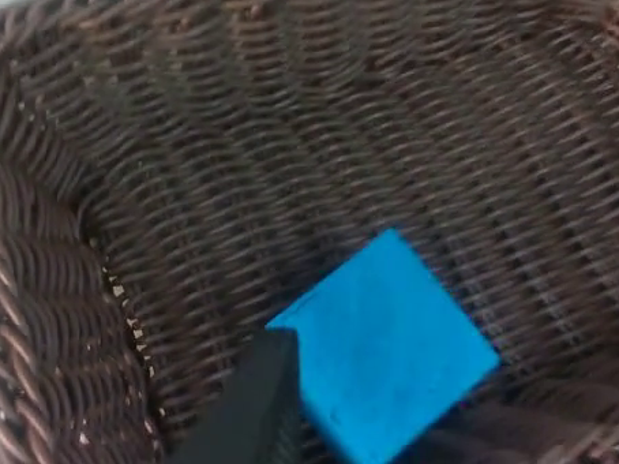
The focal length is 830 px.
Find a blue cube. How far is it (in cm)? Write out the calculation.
Location: (393, 354)
Edge pixels: (319, 283), (432, 422)
Span in pixels = sqrt((432 - 319)**2 + (422 - 283)**2) = 179 px
Real span ~ 4.8 cm
Distance = focal length * real span / span in pixels = 830 * 4.8 / 179 = 22.3 cm
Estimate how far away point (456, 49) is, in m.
0.330
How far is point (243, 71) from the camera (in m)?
0.294
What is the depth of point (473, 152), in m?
0.316
